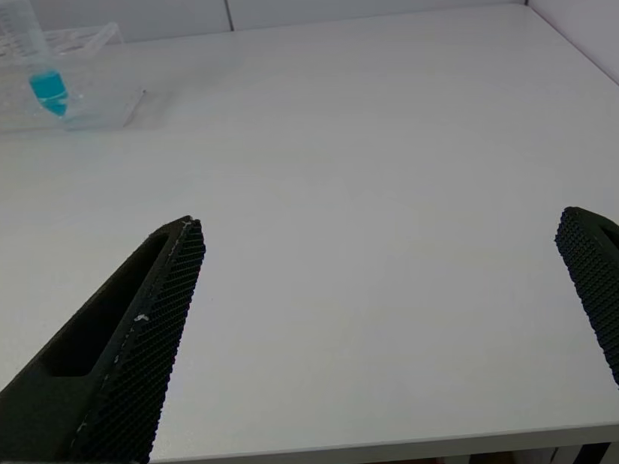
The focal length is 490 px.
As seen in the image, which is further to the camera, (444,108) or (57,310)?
(444,108)

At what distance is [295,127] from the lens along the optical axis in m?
0.503

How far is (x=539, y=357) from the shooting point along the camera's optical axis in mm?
263

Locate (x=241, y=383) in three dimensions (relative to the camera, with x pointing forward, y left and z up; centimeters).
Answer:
(27.6, 3.8, -8.6)

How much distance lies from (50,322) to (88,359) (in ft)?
0.908

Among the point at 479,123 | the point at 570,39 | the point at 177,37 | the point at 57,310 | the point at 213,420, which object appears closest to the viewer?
the point at 213,420

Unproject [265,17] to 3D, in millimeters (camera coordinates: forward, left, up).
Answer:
(756, 65, 325)

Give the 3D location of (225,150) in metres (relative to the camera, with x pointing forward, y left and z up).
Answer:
(0.483, 0.080, 0.079)

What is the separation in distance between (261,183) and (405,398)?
9.36 inches

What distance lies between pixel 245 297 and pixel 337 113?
261 millimetres

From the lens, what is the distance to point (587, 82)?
20.25 inches

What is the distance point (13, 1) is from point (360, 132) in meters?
0.347

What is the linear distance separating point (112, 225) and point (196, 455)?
0.222 metres

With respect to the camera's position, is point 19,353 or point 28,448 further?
point 19,353

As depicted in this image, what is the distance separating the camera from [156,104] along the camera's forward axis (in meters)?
0.584

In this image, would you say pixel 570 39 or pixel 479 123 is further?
pixel 570 39

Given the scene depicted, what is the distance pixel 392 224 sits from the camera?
36.8 centimetres

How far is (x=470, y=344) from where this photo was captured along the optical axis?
0.276 metres

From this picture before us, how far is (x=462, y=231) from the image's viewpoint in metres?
0.352

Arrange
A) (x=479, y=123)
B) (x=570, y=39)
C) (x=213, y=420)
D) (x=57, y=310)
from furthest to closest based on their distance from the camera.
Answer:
(x=570, y=39) → (x=479, y=123) → (x=57, y=310) → (x=213, y=420)

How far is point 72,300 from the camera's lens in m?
0.342

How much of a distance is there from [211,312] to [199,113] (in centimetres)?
29.9

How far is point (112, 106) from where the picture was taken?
547 millimetres
